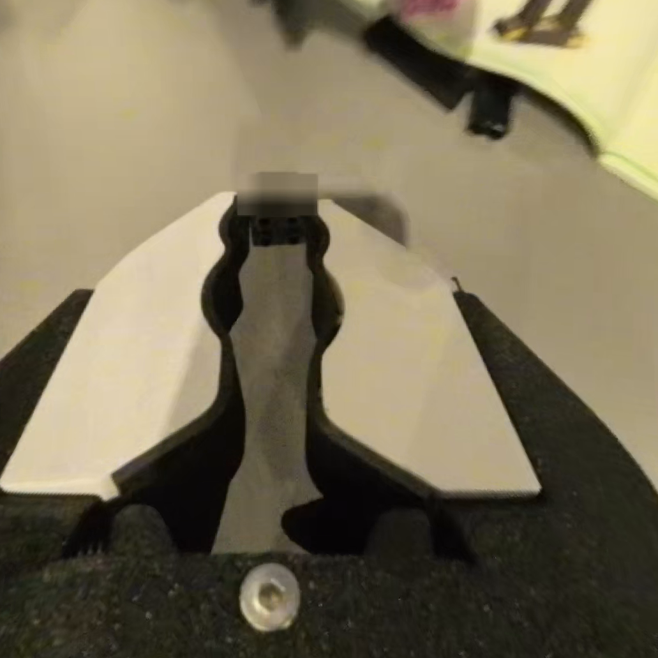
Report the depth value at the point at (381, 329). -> 8.9 cm
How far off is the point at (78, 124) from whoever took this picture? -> 18.0 cm
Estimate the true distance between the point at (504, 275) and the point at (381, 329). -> 13.4 cm
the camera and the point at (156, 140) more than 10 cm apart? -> yes
